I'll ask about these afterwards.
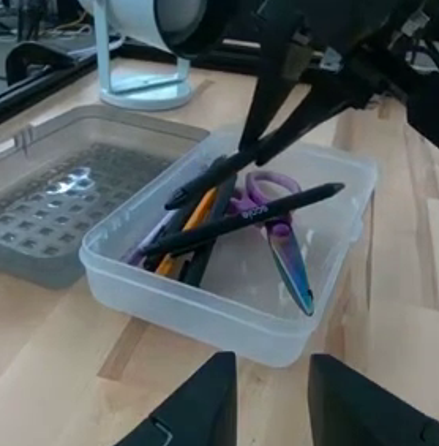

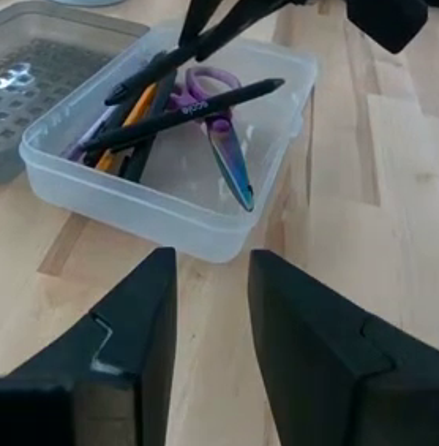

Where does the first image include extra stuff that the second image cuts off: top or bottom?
top
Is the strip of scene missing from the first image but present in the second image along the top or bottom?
bottom
